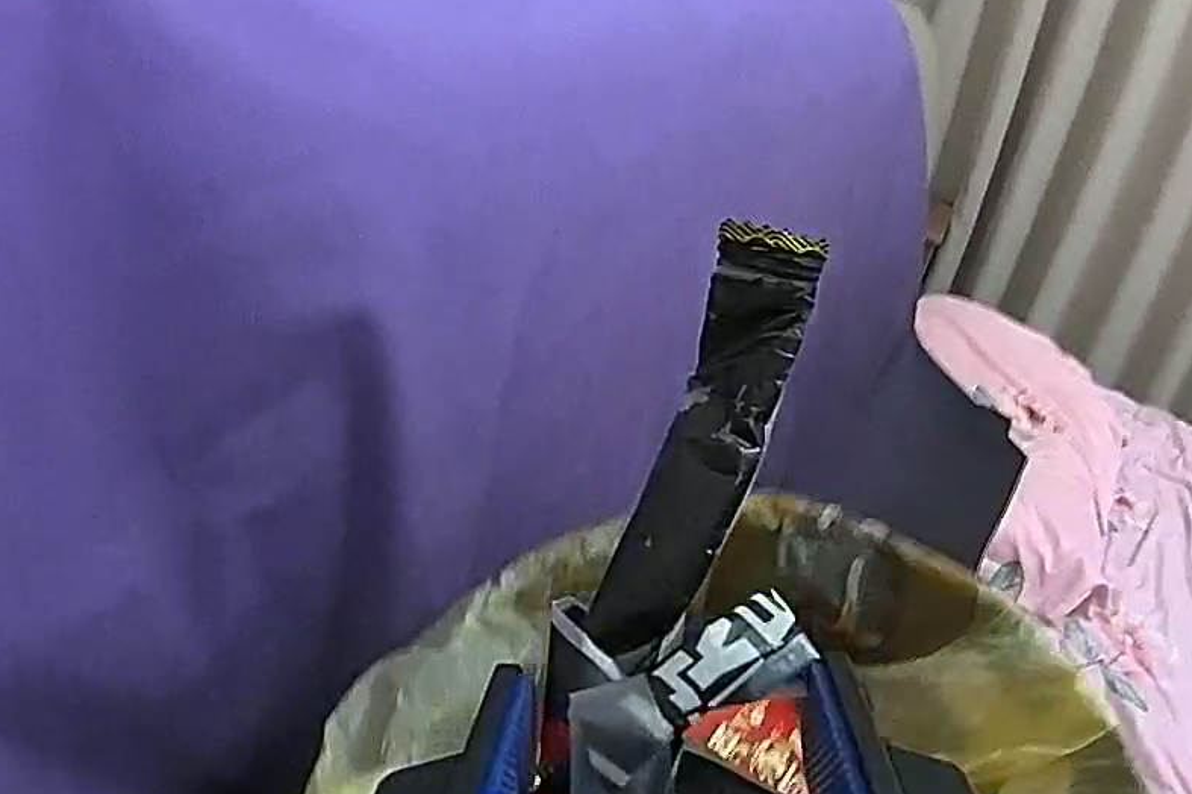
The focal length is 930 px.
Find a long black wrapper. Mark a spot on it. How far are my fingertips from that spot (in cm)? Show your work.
Where the fingertips would meet: pixel (668, 716), depth ≈ 13.1 cm
Long black wrapper: pixel (762, 290), depth ≈ 13.1 cm
Ahead = object depth - fingertip depth = 13.1 - 13.1 = 0.0 cm
Right of the fingertips ≈ 1.3 cm
Down from the fingertips ≈ -6.1 cm
Total distance = √(ahead² + right² + down²) = √(0.0² + 1.3² + (-6.1)²) = 6.2 cm
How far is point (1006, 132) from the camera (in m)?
1.367
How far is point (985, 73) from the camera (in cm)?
133.0
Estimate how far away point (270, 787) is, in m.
0.293
